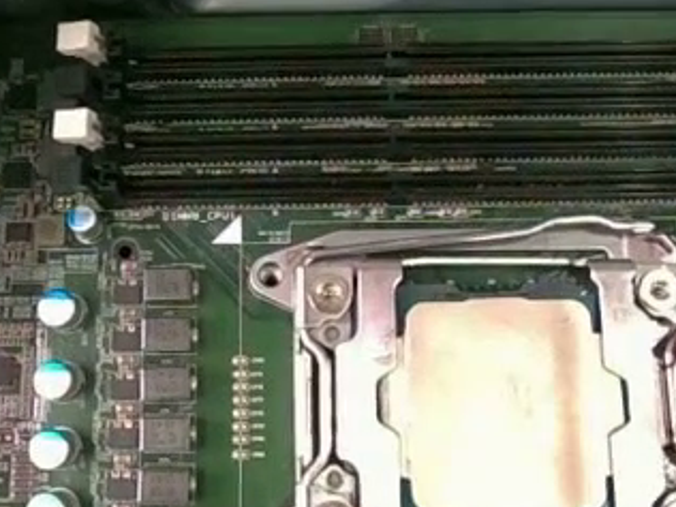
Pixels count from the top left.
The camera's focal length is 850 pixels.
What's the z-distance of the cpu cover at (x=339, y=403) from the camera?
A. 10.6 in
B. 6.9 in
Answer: B. 6.9 in
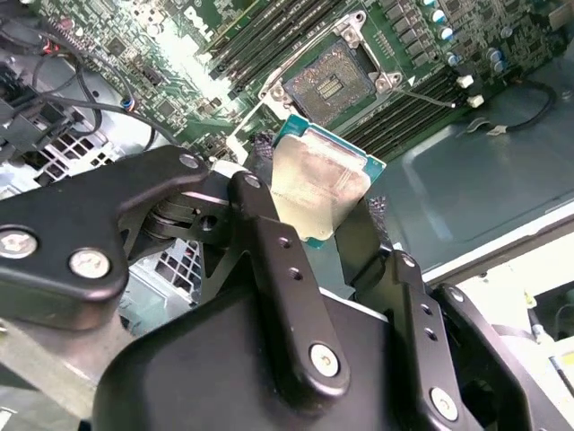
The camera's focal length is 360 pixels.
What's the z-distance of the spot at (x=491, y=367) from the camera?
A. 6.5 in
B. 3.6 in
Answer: B. 3.6 in
